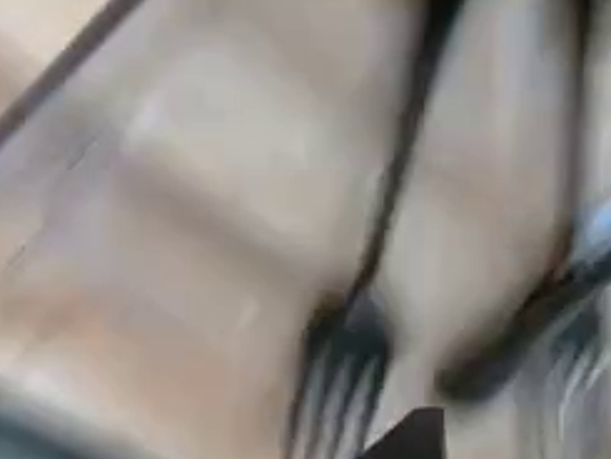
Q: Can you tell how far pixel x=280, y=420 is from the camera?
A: 0.24 meters
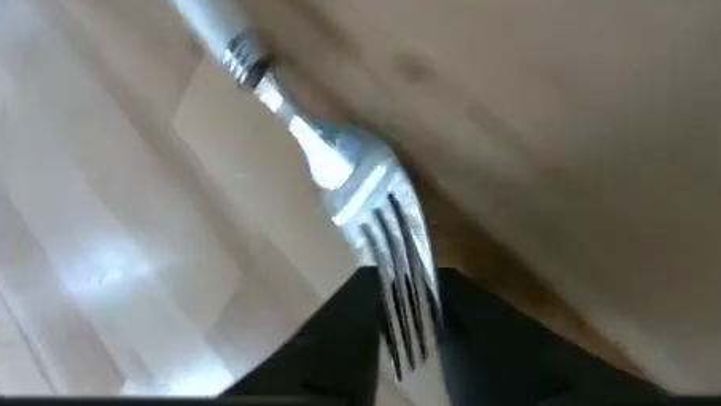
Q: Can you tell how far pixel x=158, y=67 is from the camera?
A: 0.16 meters
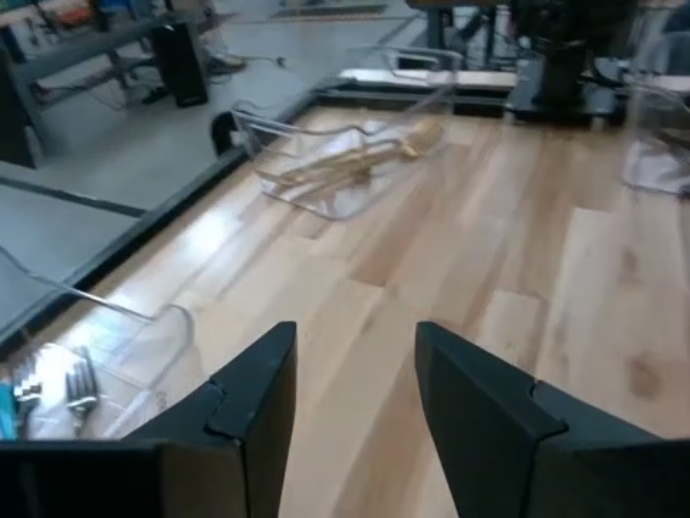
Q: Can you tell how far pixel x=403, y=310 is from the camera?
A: 0.39 meters
